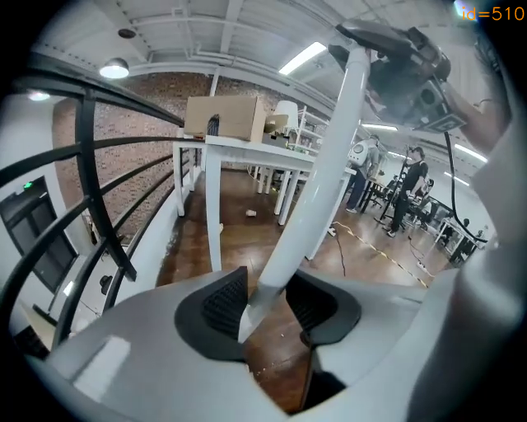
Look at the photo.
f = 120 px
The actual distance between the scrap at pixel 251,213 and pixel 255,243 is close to 1.4ft.
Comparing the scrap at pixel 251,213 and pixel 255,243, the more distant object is the scrap at pixel 251,213.
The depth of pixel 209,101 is 1.0ft.
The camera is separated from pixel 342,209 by 7.7ft.
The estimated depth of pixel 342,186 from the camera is 2.3ft.
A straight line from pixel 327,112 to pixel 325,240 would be 14.3ft long.
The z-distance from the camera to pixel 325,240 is 4.2ft.
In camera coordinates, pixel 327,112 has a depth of 10.9ft.
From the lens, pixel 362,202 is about 9.2ft away.
